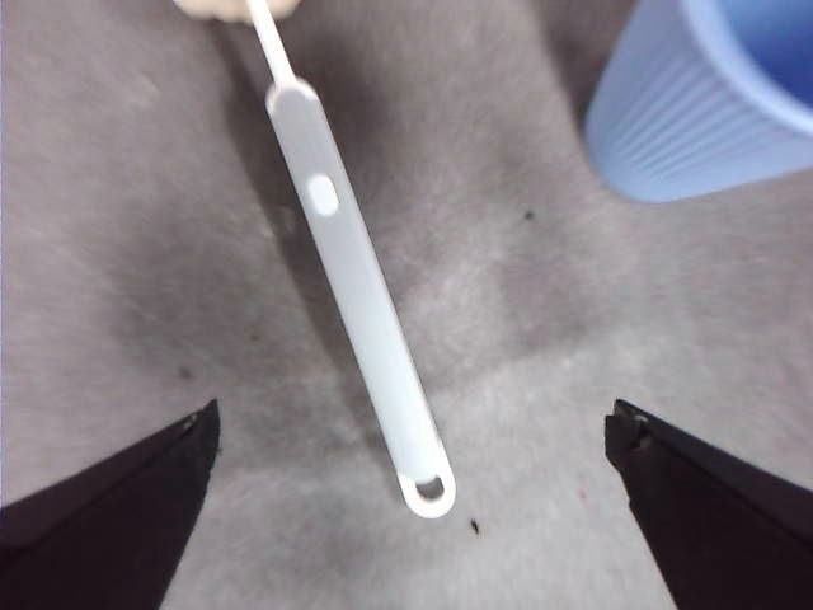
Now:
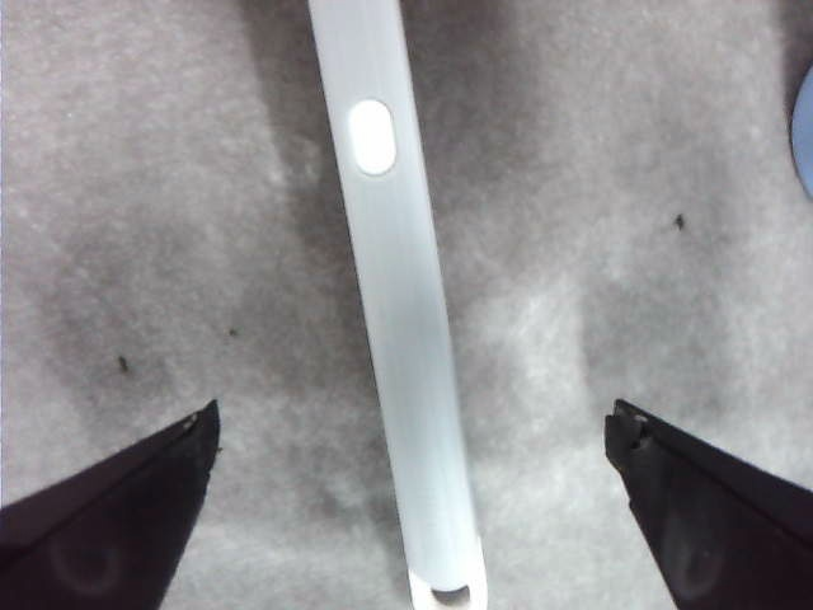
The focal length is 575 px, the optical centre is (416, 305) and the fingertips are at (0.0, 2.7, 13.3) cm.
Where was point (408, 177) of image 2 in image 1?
[349, 216]
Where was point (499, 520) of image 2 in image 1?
[456, 433]
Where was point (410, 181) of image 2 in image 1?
[351, 218]
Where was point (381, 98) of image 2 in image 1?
[325, 173]
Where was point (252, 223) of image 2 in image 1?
[256, 264]
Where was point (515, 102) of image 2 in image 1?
[410, 162]
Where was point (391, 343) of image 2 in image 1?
[359, 319]
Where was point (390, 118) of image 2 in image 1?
[332, 183]
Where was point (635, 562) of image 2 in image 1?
[555, 446]
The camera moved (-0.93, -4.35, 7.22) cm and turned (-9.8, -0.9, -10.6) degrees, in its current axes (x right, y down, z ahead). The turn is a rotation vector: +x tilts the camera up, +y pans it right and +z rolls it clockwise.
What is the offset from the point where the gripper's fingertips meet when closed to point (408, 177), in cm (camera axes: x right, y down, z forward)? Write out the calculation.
Same point in image 1: (349, 216)
Lens distortion: small
With the camera's turn undone = (349, 216) rotated by (9.8, 0.9, 10.6) degrees = (383, 102)
Parallax in y = 102 - 177 = -75 px
Pixels from centre = 102 - 305 = -203 px
Depth = (focal length * move down - pixels from centre * move ahead) / parallax = (575 * (-4.35) - (-203) * 7.22) / (-75) = (-2501.25 - (-1465.66)) / (-75) = -1035.59 / (-75) = 13.8 cm
Right of the camera = (x - centre x) * depth / focal length = (408 - 416) * 13.8 / 575 = -0.2 cm
Down from the camera = (y - centre y) * depth / focal length = (177 - 305) * 13.8 / 575 = -3.1 cm
Offset = (right, down, depth) - fingertips = (-0.2, -3.1, 13.8) - (0.0, 2.7, 13.3) = (-0.2, -5.8, 0.5) cm
Between the fingers? no
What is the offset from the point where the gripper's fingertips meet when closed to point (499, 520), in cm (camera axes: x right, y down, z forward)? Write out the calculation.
Same point in image 1: (456, 433)
Lens distortion: small
With the camera's turn undone = (456, 433) rotated by (9.8, 0.9, 10.6) degrees = (449, 339)
Parallax in y = 339 - 520 = -181 px
Pixels from centre = 339 - 305 = 34 px
Depth = (focal length * move down - pixels from centre * move ahead) / parallax = (575 * (-4.35) - 34 * 7.22) / (-181) = (-2501.25 - 245.48) / (-181) = -2746.73 / (-181) = 15.2 cm
Right of the camera = (x - centre x) * depth / focal length = (499 - 416) * 15.2 / 575 = 2.2 cm
Down from the camera = (y - centre y) * depth / focal length = (520 - 305) * 15.2 / 575 = 5.7 cm
Offset = (right, down, depth) - fingertips = (2.2, 5.7, 15.2) - (0.0, 2.7, 13.3) = (2.2, 3.0, 1.9) cm
Between the fingers? no
